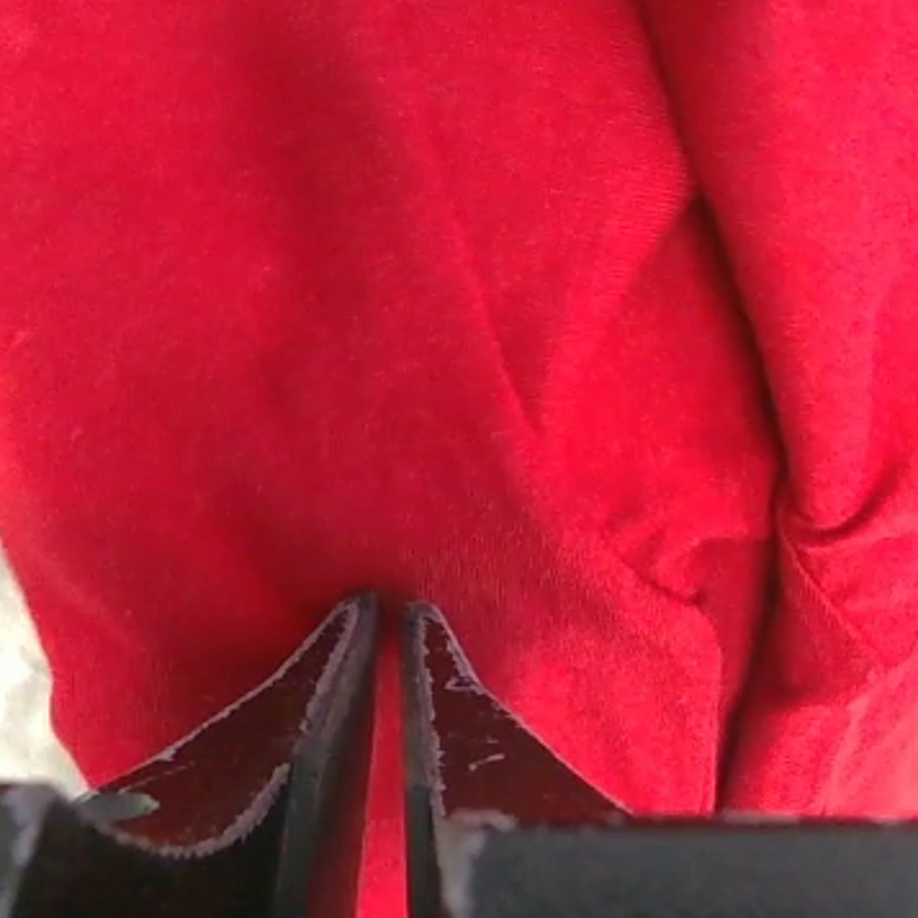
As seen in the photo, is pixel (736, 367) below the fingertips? No.
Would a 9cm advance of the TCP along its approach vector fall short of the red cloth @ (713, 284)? no
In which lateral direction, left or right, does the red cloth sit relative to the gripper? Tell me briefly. I'm going with right.
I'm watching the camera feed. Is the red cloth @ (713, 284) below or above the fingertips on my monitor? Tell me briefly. The red cloth @ (713, 284) appears above the fingertips in the image.
